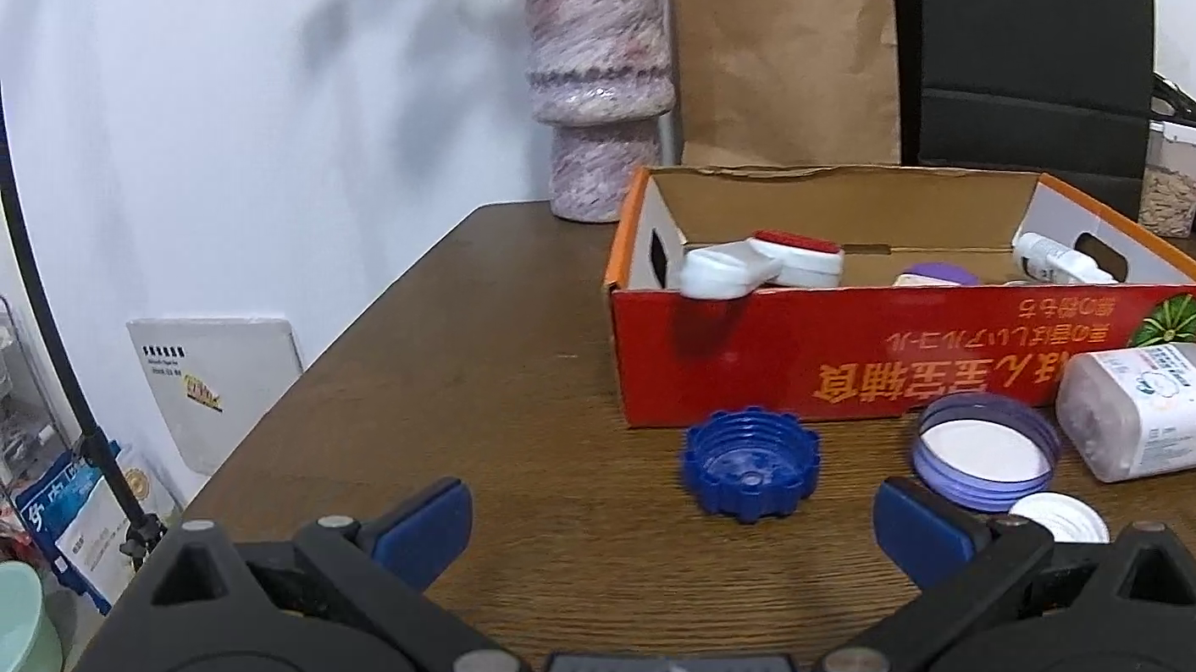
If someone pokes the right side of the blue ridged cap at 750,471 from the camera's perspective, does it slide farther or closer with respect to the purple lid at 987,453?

Farther

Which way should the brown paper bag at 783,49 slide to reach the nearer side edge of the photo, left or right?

Right

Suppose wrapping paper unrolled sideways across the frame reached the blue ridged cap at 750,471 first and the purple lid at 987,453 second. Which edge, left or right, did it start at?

Left

